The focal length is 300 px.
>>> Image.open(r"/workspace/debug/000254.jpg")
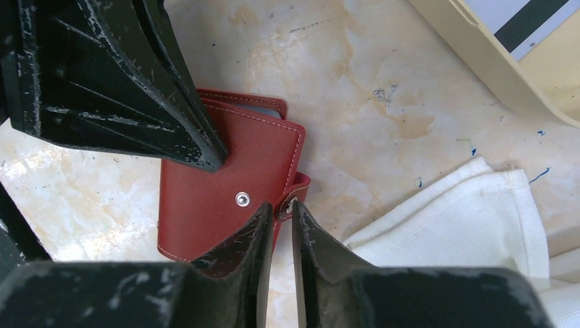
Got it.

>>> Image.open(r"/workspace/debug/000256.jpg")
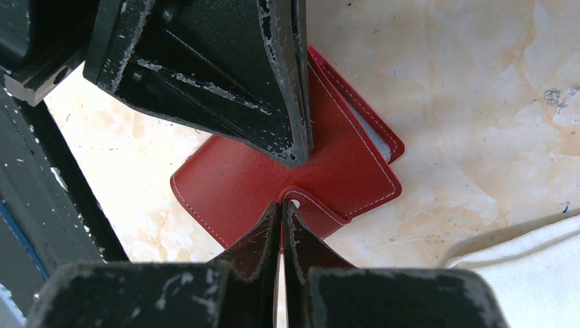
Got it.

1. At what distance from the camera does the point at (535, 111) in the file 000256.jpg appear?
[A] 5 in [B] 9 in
[A] 5 in
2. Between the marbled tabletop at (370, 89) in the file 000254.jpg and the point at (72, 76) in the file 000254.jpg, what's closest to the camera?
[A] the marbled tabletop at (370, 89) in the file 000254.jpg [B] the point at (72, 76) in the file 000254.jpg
[B] the point at (72, 76) in the file 000254.jpg
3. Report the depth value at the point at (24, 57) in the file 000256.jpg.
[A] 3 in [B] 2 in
[A] 3 in
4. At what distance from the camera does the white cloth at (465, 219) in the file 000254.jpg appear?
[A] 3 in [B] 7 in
[B] 7 in
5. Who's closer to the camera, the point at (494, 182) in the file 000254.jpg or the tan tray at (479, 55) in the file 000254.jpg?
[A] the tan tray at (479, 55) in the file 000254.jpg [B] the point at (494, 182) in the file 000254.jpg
[A] the tan tray at (479, 55) in the file 000254.jpg
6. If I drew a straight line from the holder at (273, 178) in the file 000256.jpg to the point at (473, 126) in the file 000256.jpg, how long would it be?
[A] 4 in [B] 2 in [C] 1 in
[A] 4 in
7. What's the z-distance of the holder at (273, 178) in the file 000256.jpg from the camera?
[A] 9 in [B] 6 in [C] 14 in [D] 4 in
[B] 6 in
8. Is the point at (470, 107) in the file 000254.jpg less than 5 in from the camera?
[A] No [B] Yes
[A] No
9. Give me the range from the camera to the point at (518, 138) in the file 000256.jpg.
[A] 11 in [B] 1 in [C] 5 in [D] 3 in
[C] 5 in
